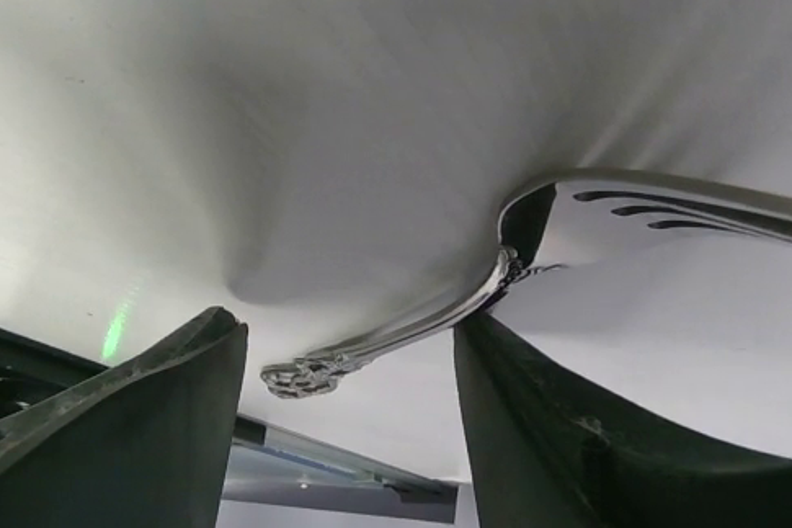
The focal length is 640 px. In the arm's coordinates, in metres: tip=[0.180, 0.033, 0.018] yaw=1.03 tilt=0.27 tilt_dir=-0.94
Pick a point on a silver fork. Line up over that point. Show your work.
Silver fork: at (404, 331)
Going straight down, the gripper lands at: (349, 306)
Offset right in the picture ≈ 0.014 m
Offset up in the picture ≈ -0.009 m
Picture right, in the arm's axes = (cos(yaw), sin(yaw)) = (cos(1.03), sin(1.03)) = (0.515, 0.857)
Picture up, in the arm's axes = (-sin(yaw), cos(yaw)) = (-0.857, 0.515)
Move = offset right · picture right + offset up · picture up = 0.014 · (0.515, 0.857) + (-0.009) · (-0.857, 0.515) = (0.015, 0.007) m
Target = tip + move = (0.180, 0.033) + (0.015, 0.007) = (0.195, 0.040) m
Distance to move = √(0.015² + 0.007²) = 0.017 m
Already lined up (within 0.02 m)? 0.017 < 0.02, so yes
